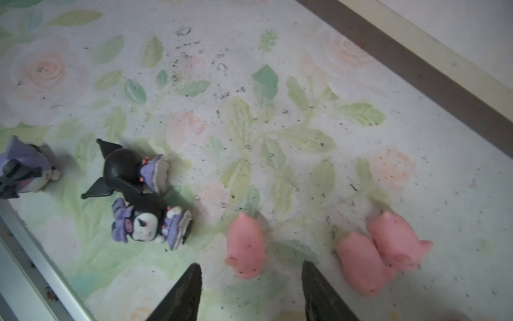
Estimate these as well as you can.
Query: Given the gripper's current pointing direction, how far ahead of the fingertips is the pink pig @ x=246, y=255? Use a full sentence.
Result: The remaining forward travel before the fingers are even with the pink pig @ x=246, y=255 is 36 mm.
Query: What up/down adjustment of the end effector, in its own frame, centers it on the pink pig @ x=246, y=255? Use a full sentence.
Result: The up/down move of the end effector in its own frame that lines it up with the pink pig @ x=246, y=255 is 32 mm down.
